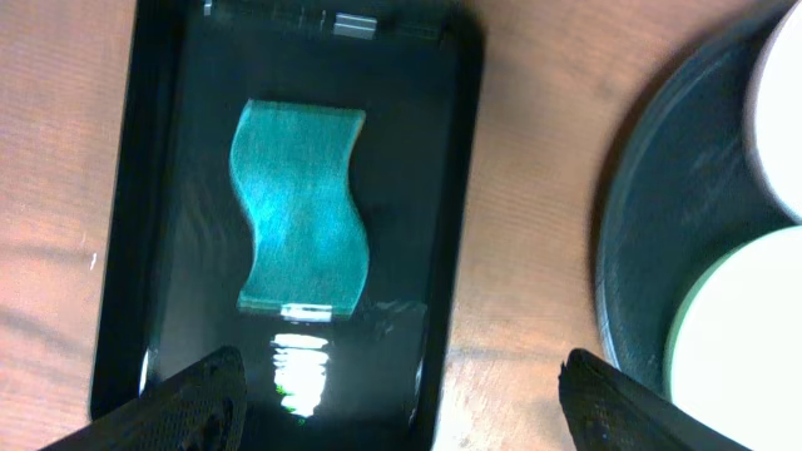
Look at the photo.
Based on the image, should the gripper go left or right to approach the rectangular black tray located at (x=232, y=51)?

left

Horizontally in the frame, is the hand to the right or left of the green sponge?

right

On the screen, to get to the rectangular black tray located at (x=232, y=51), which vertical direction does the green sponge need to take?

up

